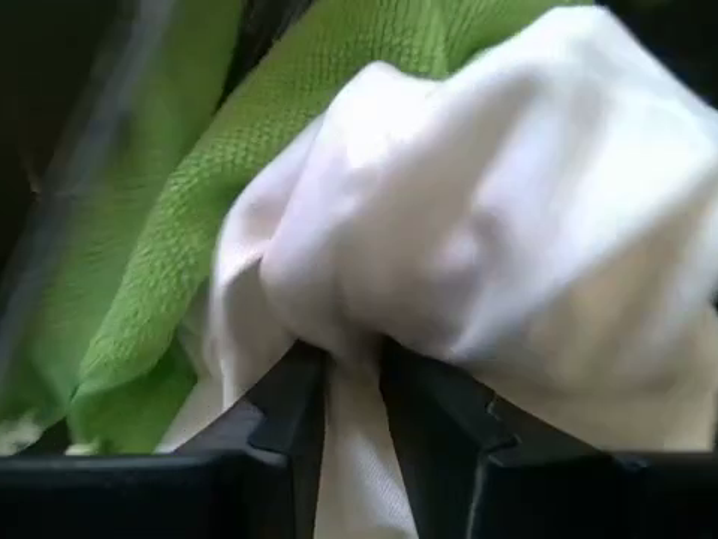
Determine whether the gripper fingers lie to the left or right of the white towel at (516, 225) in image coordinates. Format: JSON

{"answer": "left"}

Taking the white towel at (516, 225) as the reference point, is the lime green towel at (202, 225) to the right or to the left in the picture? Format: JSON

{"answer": "left"}

